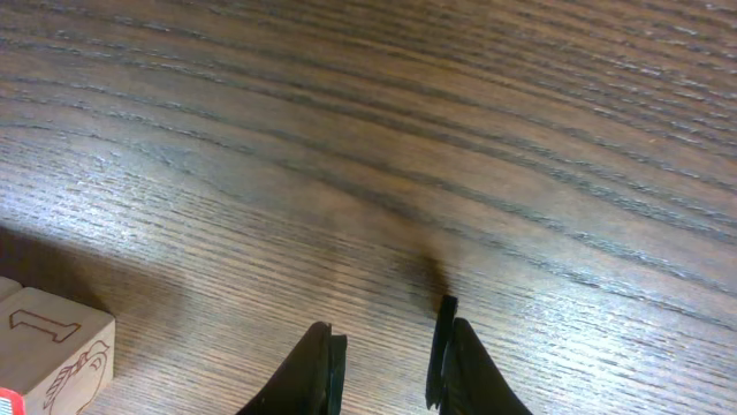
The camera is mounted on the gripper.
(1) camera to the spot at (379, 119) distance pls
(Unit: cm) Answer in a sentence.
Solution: The spot at (379, 119) sits 8.5 cm from the camera.
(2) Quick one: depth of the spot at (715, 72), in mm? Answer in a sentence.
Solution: Looking through the camera, the spot at (715, 72) is about 74 mm away.
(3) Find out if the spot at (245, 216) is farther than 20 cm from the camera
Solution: no
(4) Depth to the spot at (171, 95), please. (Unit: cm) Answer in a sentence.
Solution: From the viewpoint of this photo, the spot at (171, 95) is 8.9 cm away.
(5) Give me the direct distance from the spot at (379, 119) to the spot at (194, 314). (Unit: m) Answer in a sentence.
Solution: The distance of the spot at (379, 119) from the spot at (194, 314) is about 0.081 m.
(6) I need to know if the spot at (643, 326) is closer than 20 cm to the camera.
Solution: yes
